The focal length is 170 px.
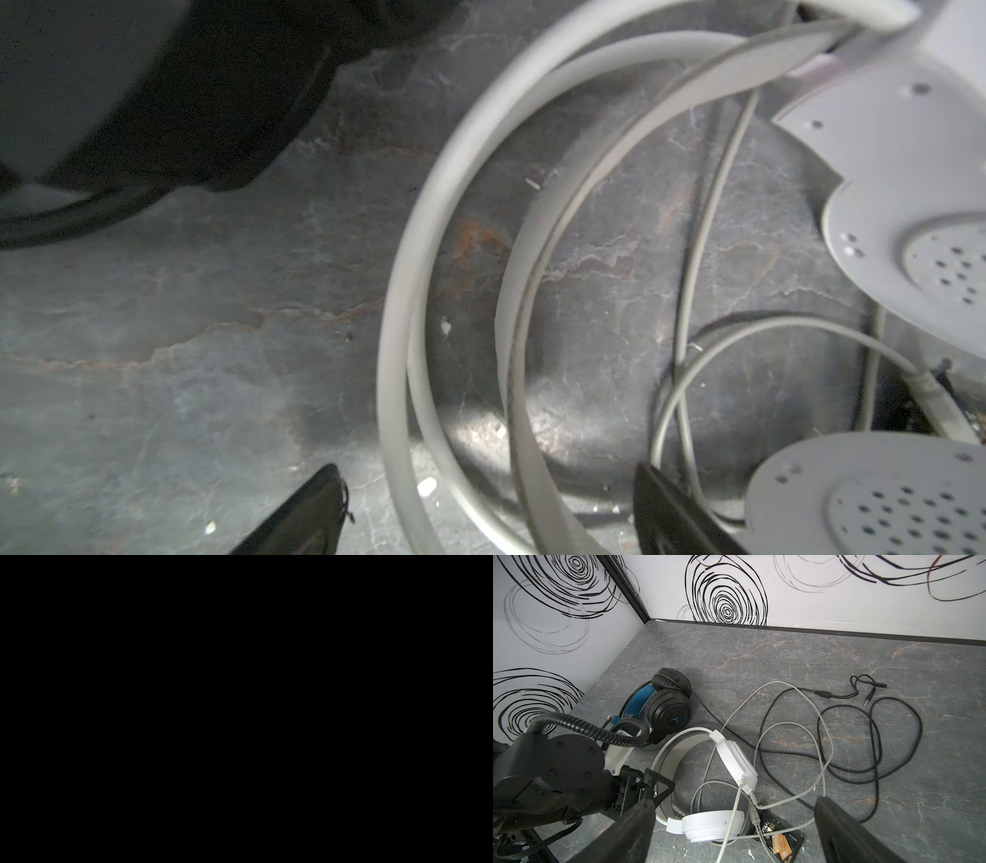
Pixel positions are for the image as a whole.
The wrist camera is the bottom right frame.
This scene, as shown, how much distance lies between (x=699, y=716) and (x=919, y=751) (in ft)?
1.445

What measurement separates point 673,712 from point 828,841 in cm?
35.2

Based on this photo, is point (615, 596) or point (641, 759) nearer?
point (641, 759)

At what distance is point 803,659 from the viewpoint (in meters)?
0.456

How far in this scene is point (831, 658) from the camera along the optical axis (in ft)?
1.423

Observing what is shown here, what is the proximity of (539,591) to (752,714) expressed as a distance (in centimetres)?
72.6

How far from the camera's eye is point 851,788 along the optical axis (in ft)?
0.971

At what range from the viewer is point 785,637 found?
0.511 m

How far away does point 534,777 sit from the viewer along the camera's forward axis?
0.149 metres

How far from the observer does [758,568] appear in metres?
0.472

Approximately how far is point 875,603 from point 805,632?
0.160m

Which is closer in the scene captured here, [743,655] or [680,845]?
[680,845]

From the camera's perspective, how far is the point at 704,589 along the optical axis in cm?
59.1

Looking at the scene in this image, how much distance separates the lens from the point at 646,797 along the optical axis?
0.261m

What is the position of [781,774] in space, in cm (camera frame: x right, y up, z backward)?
(9.2, -12.1, -33.4)

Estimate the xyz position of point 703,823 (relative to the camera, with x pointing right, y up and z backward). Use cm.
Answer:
(-4.4, -15.7, -25.1)

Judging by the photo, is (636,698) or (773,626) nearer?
(636,698)
